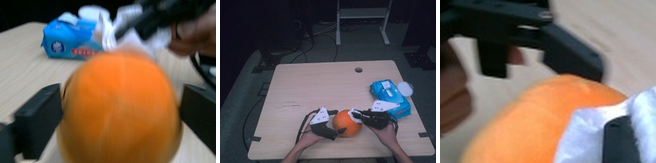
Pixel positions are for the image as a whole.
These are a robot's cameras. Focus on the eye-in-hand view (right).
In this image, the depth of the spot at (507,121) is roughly 132 mm.
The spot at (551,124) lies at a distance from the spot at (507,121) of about 18 mm.
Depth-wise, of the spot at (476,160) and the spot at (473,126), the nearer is the spot at (476,160).
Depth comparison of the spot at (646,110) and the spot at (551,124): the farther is the spot at (551,124).
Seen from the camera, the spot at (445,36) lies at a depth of 193 mm.
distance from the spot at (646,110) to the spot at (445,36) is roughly 133 mm
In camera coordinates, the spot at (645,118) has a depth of 85 mm.
